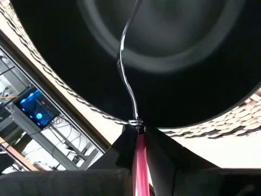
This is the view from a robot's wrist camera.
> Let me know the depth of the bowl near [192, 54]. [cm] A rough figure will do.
13 centimeters.
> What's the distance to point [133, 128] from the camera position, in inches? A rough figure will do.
It's 4 inches away.
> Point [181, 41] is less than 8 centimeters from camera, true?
No.
